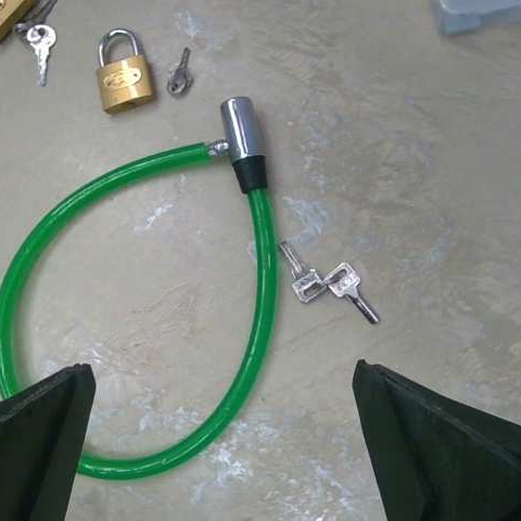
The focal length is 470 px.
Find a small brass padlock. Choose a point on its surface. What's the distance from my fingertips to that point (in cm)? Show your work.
Where the fingertips would meet: pixel (223, 382), depth: about 14.6 cm
Small brass padlock: pixel (125, 78), depth: about 31.9 cm
Forward = object depth - fingertip depth = 31.9 - 14.6 = 17.3 cm
Right of the fingertips: about -6.9 cm
Down from the fingertips: about -16.3 cm
Total distance = sqrt(forward^2 + right^2 + down^2) = sqrt(17.3^2 + (-6.9)^2 + (-16.3)^2) = 24.8 cm
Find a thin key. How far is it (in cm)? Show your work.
Location: (309, 287)
Edge pixels: (279, 245), (316, 297)
Apparent size = sqrt((316 - 279)^2 + (297 - 245)^2) = 64 px
Physical size: about 3.9 cm
Depth = focal length * physical size / apparent size = 470 * 3.9 / 64 = 28.6 cm
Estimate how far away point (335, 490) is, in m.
0.283
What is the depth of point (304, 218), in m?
0.300
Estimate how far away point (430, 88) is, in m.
0.291
